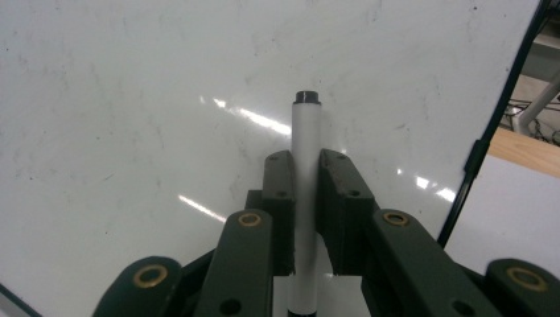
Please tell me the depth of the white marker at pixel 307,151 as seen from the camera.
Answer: 9.3 cm
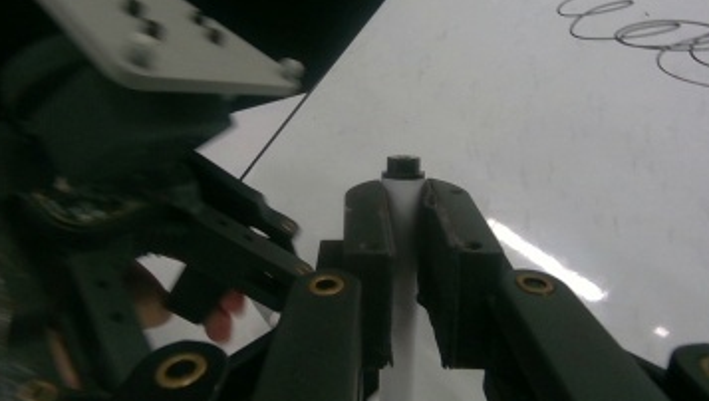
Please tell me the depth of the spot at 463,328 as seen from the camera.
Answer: 7.4 cm
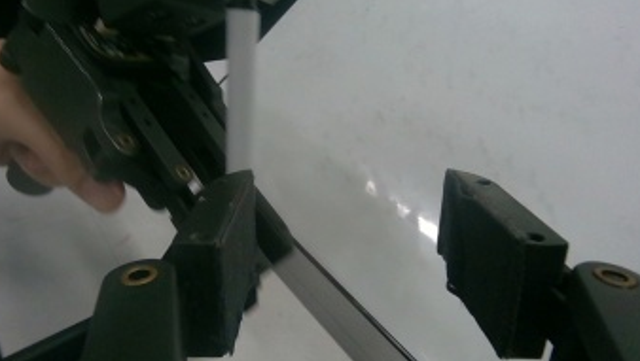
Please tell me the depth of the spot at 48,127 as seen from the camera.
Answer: 15.7 cm
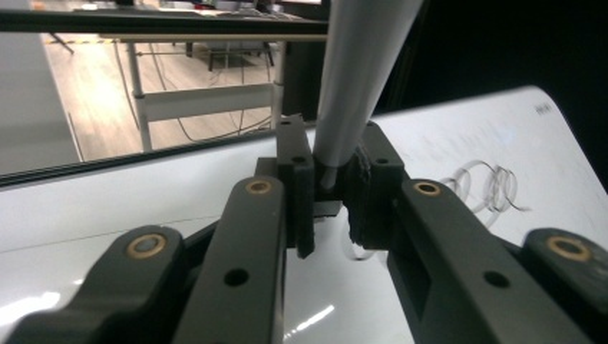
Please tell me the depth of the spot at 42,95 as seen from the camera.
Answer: 118.2 cm
